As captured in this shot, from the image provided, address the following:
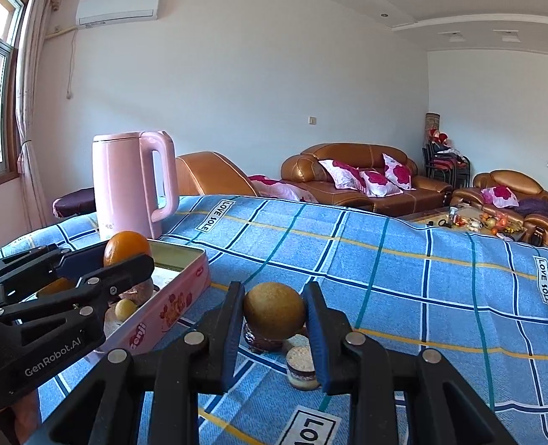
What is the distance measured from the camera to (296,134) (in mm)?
2668

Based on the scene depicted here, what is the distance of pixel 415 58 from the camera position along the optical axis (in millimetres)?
3172

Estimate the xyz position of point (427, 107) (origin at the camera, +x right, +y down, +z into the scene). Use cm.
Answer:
(264.6, -198.6, 355.0)

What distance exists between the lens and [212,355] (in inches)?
2.84

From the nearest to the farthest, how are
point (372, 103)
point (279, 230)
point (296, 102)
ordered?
point (279, 230) < point (296, 102) < point (372, 103)

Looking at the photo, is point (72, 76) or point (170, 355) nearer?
point (170, 355)

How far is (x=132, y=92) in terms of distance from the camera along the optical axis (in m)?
1.822

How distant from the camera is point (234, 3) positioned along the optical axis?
74.91 inches

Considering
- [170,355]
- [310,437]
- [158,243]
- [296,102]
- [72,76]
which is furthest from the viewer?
[296,102]

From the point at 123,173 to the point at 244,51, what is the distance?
238.4cm

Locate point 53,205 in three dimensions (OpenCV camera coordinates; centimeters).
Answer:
(-159.3, -12.1, 135.6)

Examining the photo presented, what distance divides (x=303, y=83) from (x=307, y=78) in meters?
0.095

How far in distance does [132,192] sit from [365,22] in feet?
12.511

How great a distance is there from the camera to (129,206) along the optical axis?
1.374 feet

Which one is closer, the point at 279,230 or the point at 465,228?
the point at 279,230

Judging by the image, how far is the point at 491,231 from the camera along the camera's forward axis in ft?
4.183

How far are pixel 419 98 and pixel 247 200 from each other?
4.290 m

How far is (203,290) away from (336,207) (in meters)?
0.270

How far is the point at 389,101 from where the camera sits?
3141mm

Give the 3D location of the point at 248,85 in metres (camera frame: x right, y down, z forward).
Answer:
(-0.251, -1.357, 2.286)

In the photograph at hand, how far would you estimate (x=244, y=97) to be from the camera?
90.95 inches

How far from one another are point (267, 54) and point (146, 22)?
1280mm

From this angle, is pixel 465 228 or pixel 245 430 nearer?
pixel 245 430
